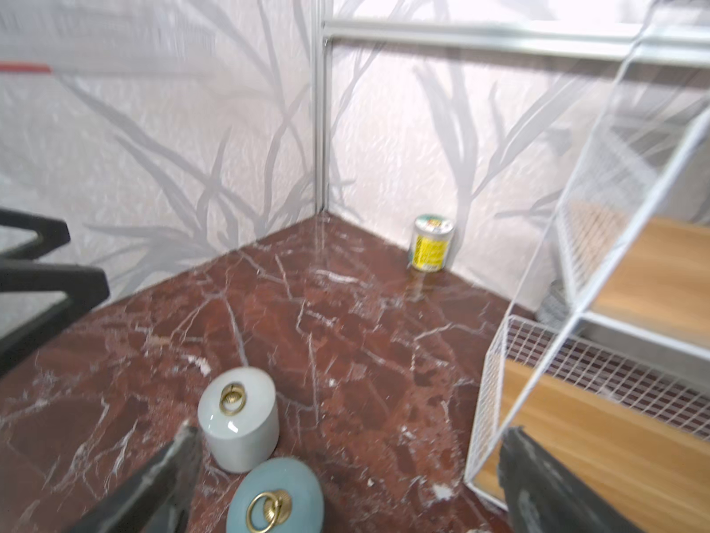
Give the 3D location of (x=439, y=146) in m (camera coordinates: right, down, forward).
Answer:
(0.167, -0.222, 0.602)

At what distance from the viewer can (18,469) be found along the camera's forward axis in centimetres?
30.4

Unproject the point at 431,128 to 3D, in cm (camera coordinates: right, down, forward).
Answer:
(15.0, -25.4, 59.8)

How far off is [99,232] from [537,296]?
78.9cm

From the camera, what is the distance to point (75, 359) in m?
0.410

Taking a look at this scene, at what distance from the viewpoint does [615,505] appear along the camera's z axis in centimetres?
31.4

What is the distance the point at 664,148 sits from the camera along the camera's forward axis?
41.1 cm

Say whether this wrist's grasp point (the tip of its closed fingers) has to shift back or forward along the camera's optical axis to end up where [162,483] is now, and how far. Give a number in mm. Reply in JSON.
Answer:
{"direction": "back", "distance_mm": 22}

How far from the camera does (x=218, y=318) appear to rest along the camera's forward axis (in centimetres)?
49.0

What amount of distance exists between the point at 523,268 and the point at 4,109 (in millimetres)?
822

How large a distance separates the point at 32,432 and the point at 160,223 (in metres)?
0.345

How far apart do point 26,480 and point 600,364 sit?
2.451ft

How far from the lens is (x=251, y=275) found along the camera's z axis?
58.5cm

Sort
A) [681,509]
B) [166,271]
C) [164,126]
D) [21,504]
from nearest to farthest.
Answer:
[21,504] < [681,509] < [164,126] < [166,271]

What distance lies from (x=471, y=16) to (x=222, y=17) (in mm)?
419

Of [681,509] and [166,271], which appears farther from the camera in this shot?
[166,271]

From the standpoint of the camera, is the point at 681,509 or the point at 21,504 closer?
the point at 21,504

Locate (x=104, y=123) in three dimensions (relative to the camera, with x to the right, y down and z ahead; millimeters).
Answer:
(-384, -204, 451)

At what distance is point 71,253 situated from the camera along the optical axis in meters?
0.481

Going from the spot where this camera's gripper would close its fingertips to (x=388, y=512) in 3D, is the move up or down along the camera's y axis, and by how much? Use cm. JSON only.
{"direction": "down", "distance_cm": 18.2}

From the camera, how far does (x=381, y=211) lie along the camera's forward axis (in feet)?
2.465

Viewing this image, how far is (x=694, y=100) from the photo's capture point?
381 mm

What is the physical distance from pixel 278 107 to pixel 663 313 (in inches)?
27.18

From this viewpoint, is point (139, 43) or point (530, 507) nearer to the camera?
point (530, 507)

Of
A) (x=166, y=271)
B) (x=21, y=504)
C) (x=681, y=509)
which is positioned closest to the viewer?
(x=21, y=504)

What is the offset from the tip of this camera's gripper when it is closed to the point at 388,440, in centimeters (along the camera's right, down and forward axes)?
(4.1, 14.3, 26.5)

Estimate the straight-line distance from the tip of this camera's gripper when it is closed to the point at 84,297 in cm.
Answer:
13.6
